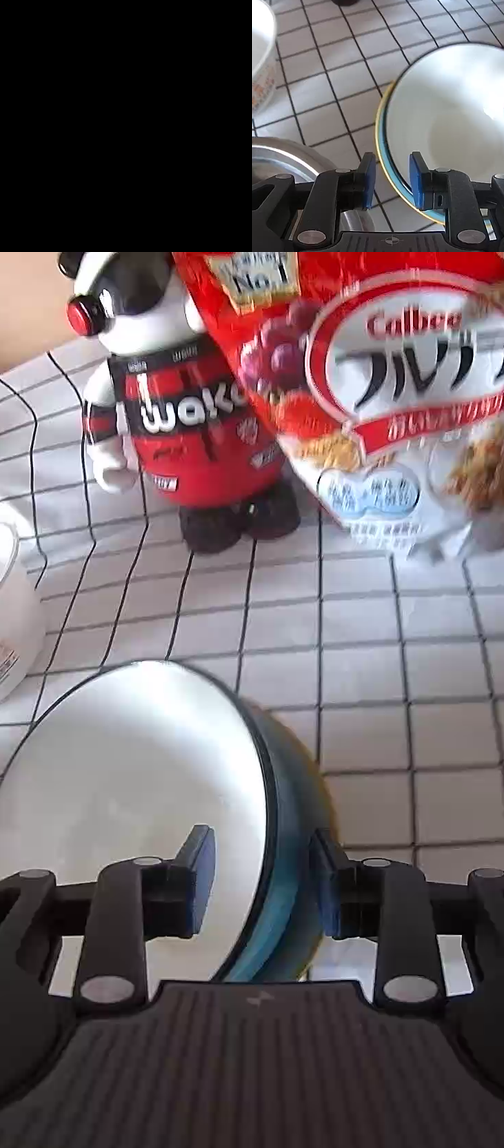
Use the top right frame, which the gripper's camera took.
Q1. Which object, the surface at (344, 138) or the surface at (329, 183), has more distance to the camera? Return JSON.
A1. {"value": "surface at (344, 138)"}

Q2. I'm trying to tell which is farther from the camera, the surface at (454, 34) or the surface at (372, 144). Return JSON.
A2. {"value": "surface at (454, 34)"}

Q3. I'm wondering how far the surface at (321, 151) is from the surface at (372, 144). Answer in inches. Return JSON.
A3. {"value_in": 2.0}

Q4. Please give distance of the surface at (385, 24) from the surface at (329, 183). Answer in inches. Return JSON.
A4. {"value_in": 11.5}

Q5. Are the camera and the surface at (321, 151) separated by more than 19 in? Return JSON.
A5. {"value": false}

Q6. camera distance: the surface at (327, 123) less than the surface at (385, 24)? Return JSON.
A6. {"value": true}

